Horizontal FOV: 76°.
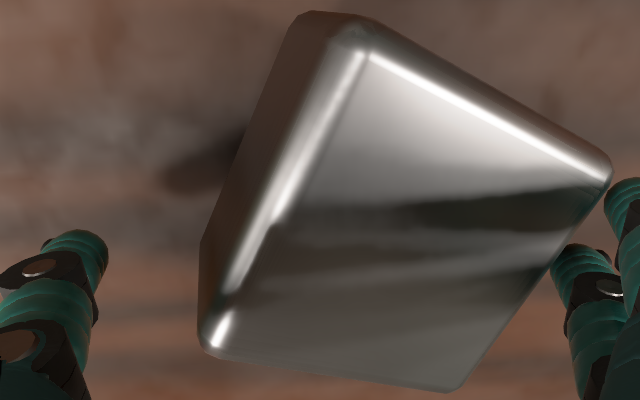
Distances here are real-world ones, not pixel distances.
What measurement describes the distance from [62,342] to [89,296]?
0.115 feet

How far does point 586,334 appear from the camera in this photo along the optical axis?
93 millimetres

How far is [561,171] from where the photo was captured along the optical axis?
0.333 ft

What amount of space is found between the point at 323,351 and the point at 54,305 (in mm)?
64

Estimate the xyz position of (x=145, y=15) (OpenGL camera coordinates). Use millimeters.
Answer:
(-58, 61, -136)

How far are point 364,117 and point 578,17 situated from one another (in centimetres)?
11.1

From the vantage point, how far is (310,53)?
0.284 feet

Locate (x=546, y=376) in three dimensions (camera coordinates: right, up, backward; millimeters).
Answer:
(117, -91, -211)

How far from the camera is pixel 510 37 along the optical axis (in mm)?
144

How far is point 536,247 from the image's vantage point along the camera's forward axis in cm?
11.1

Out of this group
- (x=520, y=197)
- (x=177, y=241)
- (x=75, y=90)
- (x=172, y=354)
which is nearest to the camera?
(x=520, y=197)

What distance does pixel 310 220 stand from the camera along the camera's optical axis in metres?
0.09

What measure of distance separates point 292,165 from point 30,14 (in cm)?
11.5

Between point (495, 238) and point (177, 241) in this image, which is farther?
point (177, 241)

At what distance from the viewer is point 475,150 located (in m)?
0.09

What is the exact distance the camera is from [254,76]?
145 mm

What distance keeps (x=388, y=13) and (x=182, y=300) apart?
0.14 meters

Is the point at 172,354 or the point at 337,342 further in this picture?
the point at 172,354

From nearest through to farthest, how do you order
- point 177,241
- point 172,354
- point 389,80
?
point 389,80 < point 177,241 < point 172,354

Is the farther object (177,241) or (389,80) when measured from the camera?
(177,241)

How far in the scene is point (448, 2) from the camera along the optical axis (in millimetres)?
139

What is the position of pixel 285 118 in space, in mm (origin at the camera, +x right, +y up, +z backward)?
(-7, 18, -88)

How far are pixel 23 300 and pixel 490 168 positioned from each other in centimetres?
10.9
